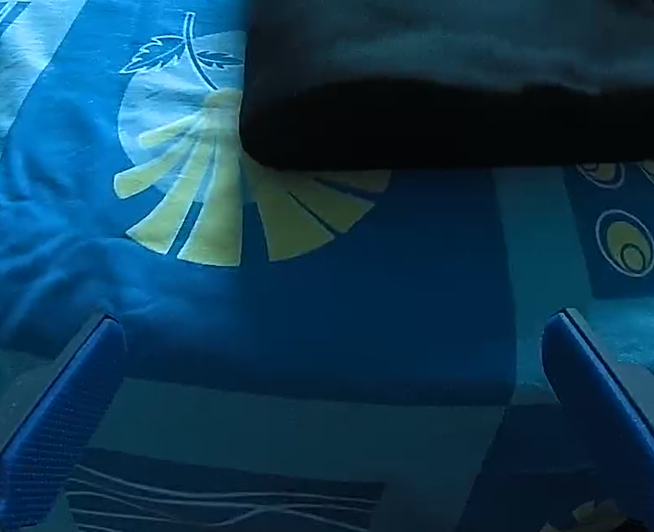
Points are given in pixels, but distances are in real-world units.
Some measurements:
**Question:** distance between the spot at pixel <182, 182> and the spot at pixel <180, 141>?
**Answer:** 2.2 cm

**Question:** Which of the spot at pixel <298, 399> and the spot at pixel <129, 19> is at the greater distance from the camera?
**Answer:** the spot at pixel <129, 19>

**Question:** please estimate depth for the spot at pixel <182, 182>
**Answer:** 20.2 cm

**Question:** I want to know how far the spot at pixel <239, 244> is from the spot at pixel <58, 404>.
**Answer:** 11.4 cm

